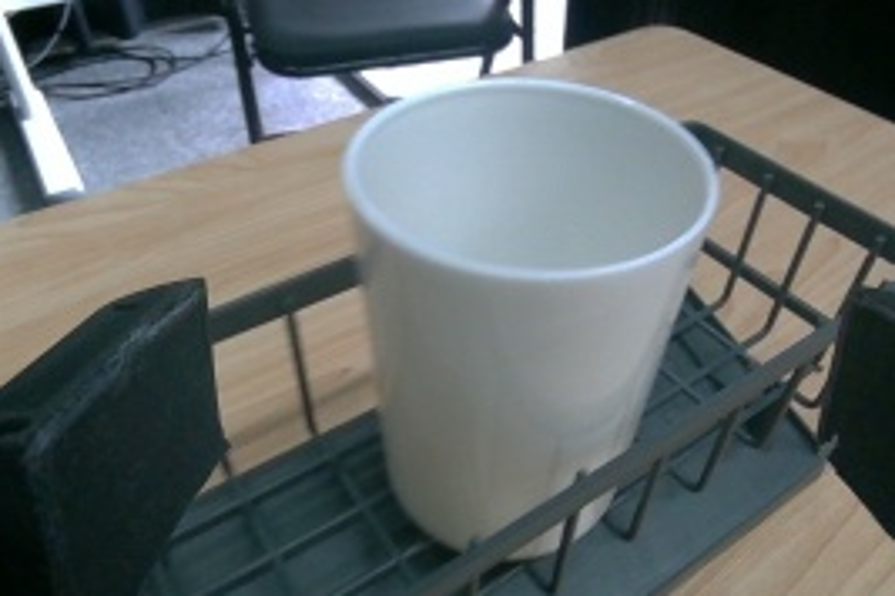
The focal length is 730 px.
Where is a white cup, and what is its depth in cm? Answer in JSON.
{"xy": [531, 299], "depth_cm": 12.1}
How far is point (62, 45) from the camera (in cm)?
182.4
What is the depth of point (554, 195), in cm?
18.1
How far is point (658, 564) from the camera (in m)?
0.223
